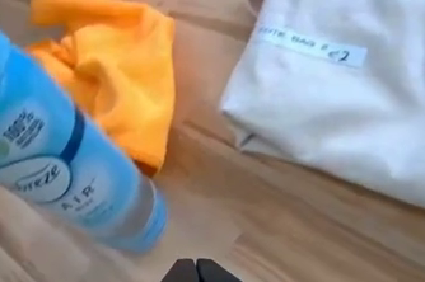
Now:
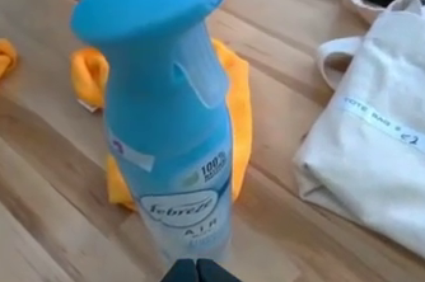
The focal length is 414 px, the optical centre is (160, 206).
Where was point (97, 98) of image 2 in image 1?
hidden
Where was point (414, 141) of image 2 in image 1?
[344, 57]
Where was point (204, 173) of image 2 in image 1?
[12, 139]
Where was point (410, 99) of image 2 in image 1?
[333, 10]
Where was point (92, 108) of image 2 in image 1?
hidden
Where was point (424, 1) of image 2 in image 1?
out of view
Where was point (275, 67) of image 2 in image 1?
[209, 17]
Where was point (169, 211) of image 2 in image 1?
[18, 186]
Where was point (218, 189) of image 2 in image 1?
[58, 154]
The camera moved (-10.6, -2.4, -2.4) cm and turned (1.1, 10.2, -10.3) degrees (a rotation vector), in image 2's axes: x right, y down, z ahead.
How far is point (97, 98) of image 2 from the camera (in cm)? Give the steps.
Match in image 1: hidden, so can't triangulate
Depth by eye ≈ 40.3 cm
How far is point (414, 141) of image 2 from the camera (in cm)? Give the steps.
Match in image 1: (344, 57)
Lens distortion: small
Without the rotation = (344, 57) rotated by (-1.1, -10.2, 10.3) degrees = (282, 101)
Disparity in x = 282 − 414 = -132 px
Pixels from centre = 282 − 160 = 122 px
Depth = (focal length × move right − pixels from centre × move ahead) / disparity = (414 × (-10.6) − 122 × (-2.4)) / (-132) = (-4388.4 − (-292.8)) / (-132) = -4095.6 / (-132) = 31.0 cm
